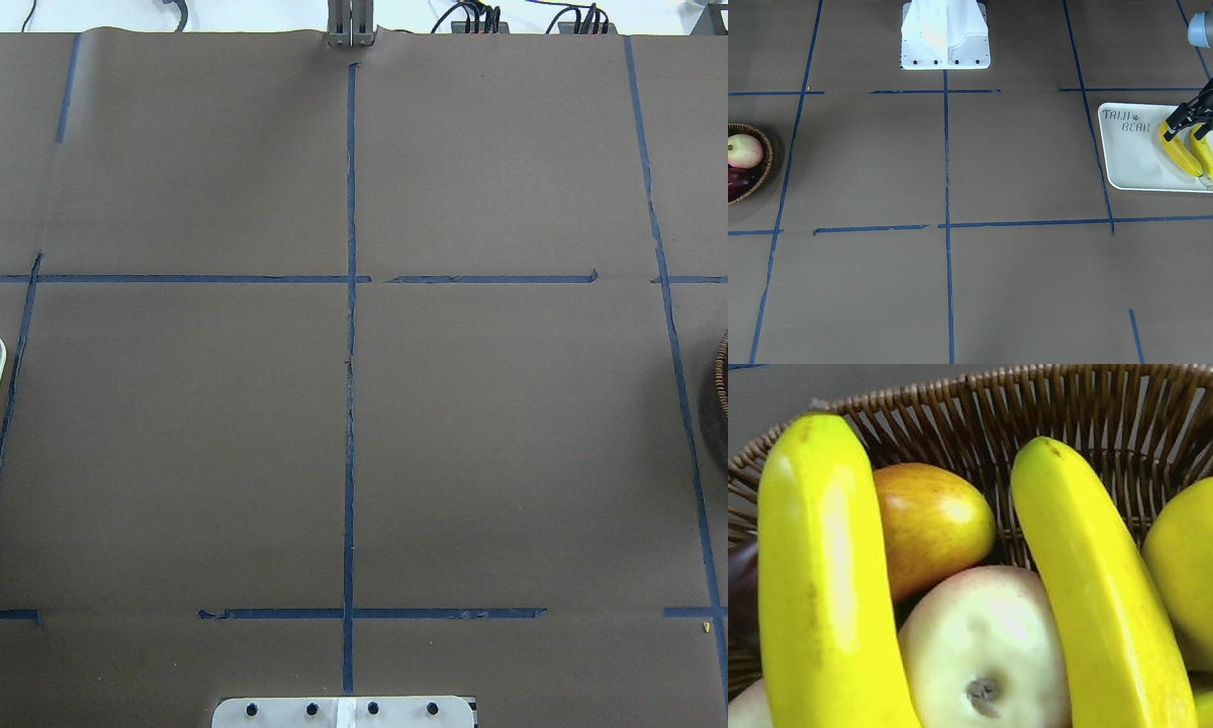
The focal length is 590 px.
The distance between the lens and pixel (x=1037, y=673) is 7.9 inches.
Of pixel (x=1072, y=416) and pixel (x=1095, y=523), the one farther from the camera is pixel (x=1072, y=416).
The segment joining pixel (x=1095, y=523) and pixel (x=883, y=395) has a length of 4.1 inches.
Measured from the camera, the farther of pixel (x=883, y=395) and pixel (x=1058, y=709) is pixel (x=883, y=395).
